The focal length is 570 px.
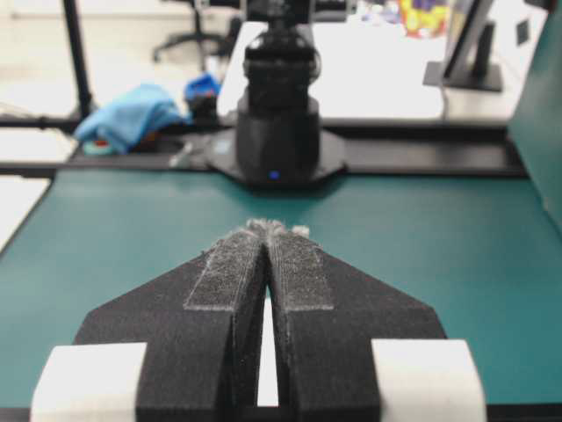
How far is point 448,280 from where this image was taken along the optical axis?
0.617m

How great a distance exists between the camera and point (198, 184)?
0.791m

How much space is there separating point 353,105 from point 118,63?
275.0 centimetres

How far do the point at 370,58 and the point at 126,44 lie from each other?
9.562 feet

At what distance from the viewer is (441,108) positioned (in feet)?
3.404

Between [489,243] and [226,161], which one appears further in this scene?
[226,161]

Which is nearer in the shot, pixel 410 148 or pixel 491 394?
pixel 491 394

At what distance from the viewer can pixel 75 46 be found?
3.190 ft

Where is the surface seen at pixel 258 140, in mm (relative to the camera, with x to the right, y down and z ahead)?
(-25, -103, 743)

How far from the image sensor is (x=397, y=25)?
158.5cm

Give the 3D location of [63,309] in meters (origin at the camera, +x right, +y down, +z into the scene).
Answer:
(-0.212, 0.089, 0.565)

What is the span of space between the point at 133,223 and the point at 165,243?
0.062 m

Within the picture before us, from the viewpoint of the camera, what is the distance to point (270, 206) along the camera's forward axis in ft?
2.437

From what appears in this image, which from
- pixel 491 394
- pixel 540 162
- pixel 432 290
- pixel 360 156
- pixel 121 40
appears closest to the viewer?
pixel 491 394

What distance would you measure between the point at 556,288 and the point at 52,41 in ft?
13.431

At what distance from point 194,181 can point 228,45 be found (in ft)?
9.331

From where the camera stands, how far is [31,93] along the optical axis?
122.24 inches

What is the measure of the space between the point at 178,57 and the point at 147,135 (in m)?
2.874

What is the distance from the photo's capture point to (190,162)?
82.5 cm

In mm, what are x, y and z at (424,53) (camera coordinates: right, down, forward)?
(350, -395, 1358)

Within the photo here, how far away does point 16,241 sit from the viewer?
66.4 centimetres

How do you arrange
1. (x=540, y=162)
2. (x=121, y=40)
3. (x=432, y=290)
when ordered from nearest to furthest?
(x=432, y=290) → (x=540, y=162) → (x=121, y=40)
